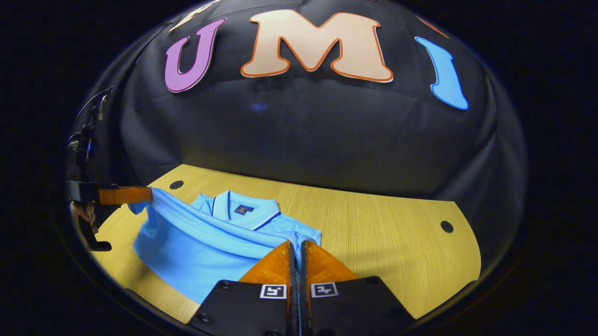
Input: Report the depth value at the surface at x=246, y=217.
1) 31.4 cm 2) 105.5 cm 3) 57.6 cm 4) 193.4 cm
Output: 1
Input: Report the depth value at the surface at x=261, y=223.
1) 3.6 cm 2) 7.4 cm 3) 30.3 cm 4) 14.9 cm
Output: 3
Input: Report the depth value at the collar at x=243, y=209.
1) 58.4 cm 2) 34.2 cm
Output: 2
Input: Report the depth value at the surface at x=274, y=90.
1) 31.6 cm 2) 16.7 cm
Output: 1
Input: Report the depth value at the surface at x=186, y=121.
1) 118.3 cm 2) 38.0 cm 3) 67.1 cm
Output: 2
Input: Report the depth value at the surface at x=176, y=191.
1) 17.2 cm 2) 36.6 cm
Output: 2
